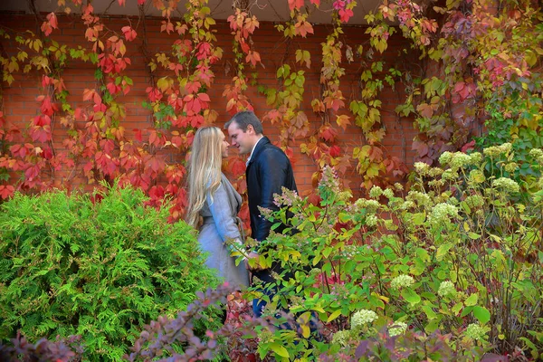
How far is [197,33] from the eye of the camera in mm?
6453

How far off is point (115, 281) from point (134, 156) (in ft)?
12.6

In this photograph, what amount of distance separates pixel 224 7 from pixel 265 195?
11.4 ft

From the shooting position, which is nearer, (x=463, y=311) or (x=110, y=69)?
(x=463, y=311)

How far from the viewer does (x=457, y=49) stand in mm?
6230

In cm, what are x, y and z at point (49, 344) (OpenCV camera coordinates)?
(-47, 35, 139)

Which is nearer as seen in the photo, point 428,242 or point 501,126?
point 428,242

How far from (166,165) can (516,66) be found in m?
3.44

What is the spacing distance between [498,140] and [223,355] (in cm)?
395

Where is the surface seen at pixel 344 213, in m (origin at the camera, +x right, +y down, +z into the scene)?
(0.32, 0.14, 2.82)

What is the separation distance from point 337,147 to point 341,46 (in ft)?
3.55

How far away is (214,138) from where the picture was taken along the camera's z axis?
14.1 ft

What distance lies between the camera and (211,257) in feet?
13.4

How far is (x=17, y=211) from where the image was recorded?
9.53ft

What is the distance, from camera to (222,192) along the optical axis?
4113 millimetres

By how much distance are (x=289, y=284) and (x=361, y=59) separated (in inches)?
189

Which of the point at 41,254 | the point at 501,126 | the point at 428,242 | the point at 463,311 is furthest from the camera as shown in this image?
the point at 501,126

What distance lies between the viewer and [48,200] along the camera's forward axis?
3367 millimetres

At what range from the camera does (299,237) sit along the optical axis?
2814 millimetres

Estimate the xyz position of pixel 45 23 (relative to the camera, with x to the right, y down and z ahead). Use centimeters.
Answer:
(-215, -149, 619)

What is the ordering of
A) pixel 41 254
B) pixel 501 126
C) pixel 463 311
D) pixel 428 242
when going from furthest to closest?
pixel 501 126
pixel 428 242
pixel 41 254
pixel 463 311

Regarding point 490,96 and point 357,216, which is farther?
point 490,96

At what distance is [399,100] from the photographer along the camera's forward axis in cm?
726
